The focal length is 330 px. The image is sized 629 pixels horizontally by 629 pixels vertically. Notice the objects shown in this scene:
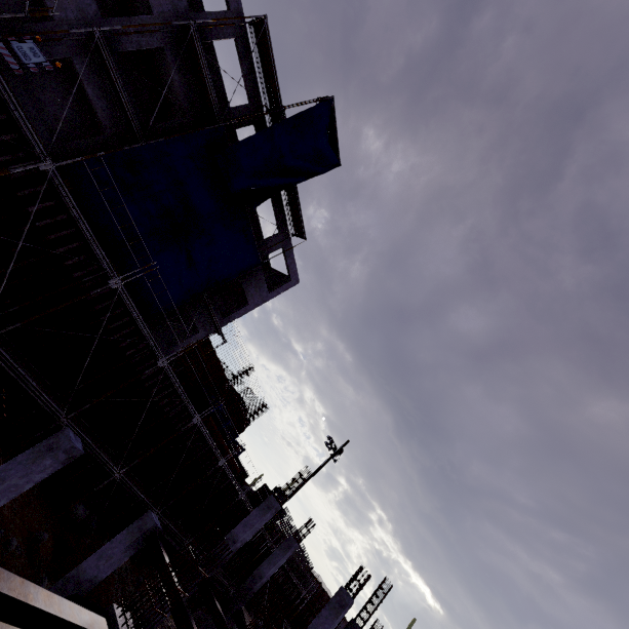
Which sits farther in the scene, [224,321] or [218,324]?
[224,321]

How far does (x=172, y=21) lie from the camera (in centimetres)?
1517

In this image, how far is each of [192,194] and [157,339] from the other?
9.18m

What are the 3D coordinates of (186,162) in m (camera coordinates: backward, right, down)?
(-16.16, -6.39, -7.53)

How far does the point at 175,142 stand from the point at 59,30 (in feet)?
16.5

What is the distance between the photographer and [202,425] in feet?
59.7

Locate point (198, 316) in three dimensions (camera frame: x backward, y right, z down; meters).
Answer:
(-21.70, -7.75, 0.11)

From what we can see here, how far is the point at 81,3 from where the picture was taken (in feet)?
42.9

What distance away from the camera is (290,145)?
19249 millimetres

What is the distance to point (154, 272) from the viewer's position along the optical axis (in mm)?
17104

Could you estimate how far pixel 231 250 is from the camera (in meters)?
19.6

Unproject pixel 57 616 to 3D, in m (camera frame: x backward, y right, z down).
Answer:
(-4.37, -3.43, 4.01)

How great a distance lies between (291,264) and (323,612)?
787 inches

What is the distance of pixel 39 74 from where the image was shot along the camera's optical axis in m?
15.7

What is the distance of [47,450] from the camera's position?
27.2 ft

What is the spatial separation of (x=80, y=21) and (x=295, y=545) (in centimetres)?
2725

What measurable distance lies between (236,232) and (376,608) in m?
21.3

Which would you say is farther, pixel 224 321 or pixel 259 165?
pixel 224 321

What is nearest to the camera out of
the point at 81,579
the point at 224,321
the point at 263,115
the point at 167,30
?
the point at 81,579

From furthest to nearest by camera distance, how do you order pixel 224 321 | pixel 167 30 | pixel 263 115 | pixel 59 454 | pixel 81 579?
pixel 224 321 → pixel 263 115 → pixel 167 30 → pixel 81 579 → pixel 59 454

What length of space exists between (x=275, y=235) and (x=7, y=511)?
18.9 meters

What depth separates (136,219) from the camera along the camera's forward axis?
15.7m

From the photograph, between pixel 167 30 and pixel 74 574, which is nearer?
pixel 74 574
